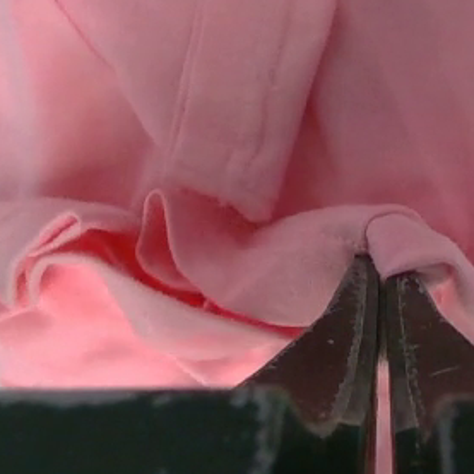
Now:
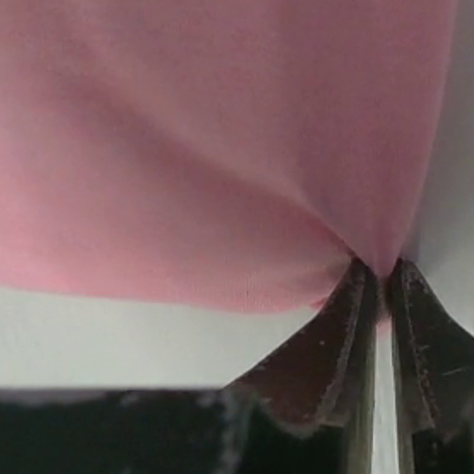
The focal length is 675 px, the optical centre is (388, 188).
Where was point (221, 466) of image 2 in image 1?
on the gripper
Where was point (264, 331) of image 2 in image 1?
out of view
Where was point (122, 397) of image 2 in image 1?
on the gripper
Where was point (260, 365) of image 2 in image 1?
on the gripper
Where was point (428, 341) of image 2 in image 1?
on the gripper
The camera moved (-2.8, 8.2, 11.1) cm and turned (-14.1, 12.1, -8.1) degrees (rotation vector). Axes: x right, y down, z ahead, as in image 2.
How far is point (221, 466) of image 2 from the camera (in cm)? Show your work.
In image 1: it moves with the camera, so can't triangulate
Estimated depth ≈ 3.2 cm
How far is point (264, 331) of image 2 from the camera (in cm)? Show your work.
In image 1: out of view, so can't triangulate
Estimated depth ≈ 17.8 cm
